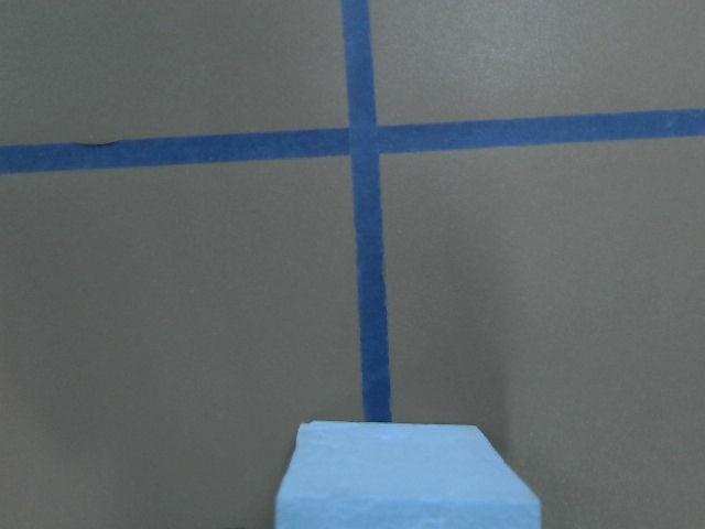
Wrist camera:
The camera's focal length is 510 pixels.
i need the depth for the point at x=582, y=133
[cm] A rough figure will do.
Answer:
Approximately 19 centimeters.
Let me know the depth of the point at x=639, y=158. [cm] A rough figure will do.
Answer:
Approximately 19 centimeters.
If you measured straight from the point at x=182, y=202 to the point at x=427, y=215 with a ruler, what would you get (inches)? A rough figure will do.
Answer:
Approximately 4 inches.
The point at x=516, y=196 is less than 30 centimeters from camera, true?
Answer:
Yes.
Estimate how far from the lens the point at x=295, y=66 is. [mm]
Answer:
Approximately 189 millimeters.
